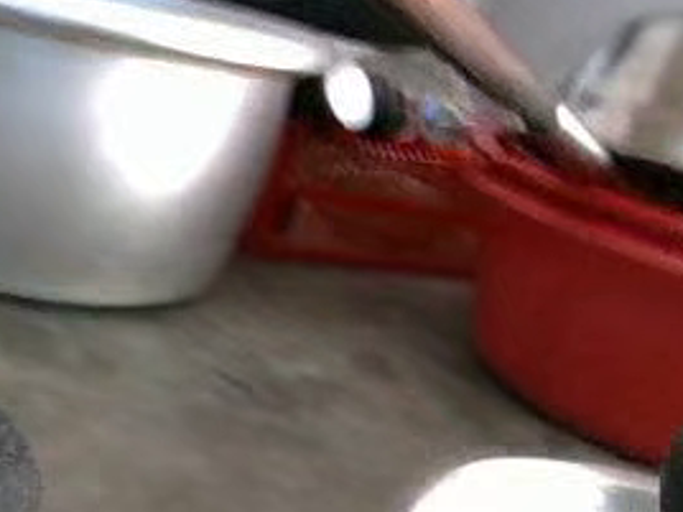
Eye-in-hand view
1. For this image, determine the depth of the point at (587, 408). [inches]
17.3 inches
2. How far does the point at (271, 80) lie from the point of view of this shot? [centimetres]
41.8 centimetres
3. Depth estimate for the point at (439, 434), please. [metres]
0.409 metres
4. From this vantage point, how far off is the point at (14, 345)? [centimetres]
37.0 centimetres
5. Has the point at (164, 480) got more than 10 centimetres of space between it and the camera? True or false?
true
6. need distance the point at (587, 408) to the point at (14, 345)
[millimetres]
236 millimetres
